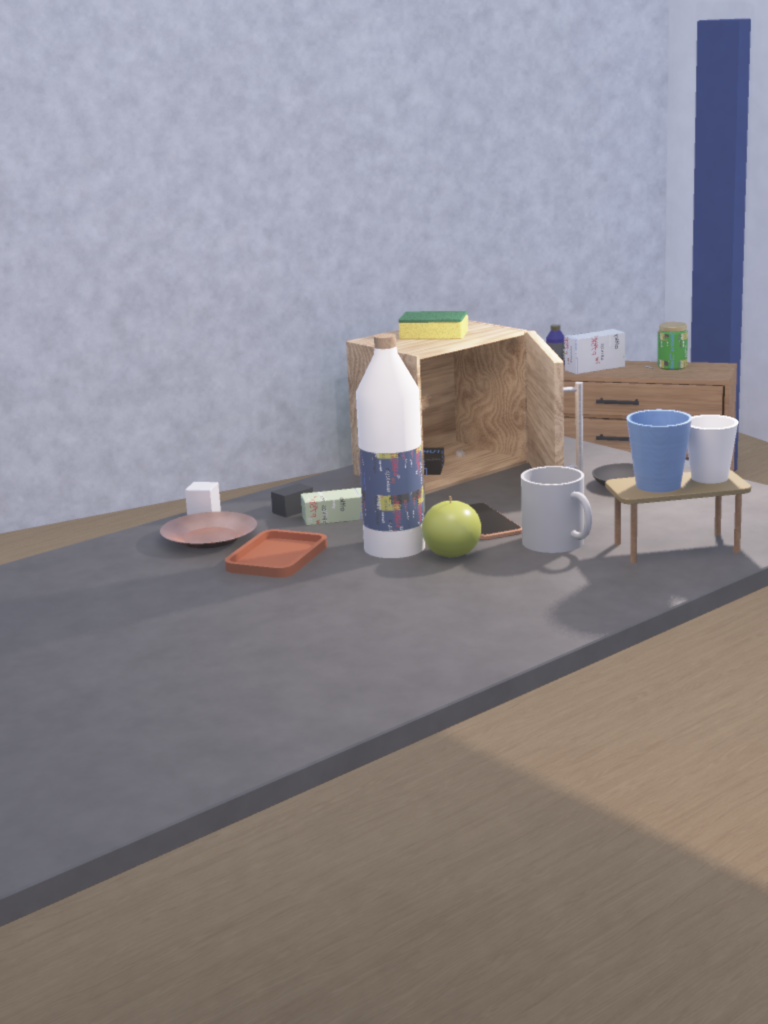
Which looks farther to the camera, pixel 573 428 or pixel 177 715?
pixel 573 428

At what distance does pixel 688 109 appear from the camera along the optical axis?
548.0 cm

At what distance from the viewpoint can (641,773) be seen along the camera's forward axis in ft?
10.324

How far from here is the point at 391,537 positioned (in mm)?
2103

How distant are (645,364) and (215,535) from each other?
7.808 ft

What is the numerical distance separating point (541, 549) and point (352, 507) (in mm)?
321

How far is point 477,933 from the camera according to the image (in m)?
2.630

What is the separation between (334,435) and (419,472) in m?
3.224

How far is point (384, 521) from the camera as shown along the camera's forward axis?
2.097m

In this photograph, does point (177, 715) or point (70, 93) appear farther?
point (70, 93)

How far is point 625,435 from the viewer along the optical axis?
4.225 metres

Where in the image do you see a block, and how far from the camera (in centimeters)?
[289,499], 230.2 centimeters

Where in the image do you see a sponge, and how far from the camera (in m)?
(433, 325), 2.412 m

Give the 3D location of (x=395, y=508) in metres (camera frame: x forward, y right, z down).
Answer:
(2.089, 0.016, -0.005)

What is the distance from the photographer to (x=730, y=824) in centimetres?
293.7

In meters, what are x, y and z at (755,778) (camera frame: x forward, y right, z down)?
(3.104, 0.774, 0.555)

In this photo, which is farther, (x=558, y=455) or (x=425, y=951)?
(x=425, y=951)

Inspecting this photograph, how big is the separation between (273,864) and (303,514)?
900mm

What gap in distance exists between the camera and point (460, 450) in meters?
2.591
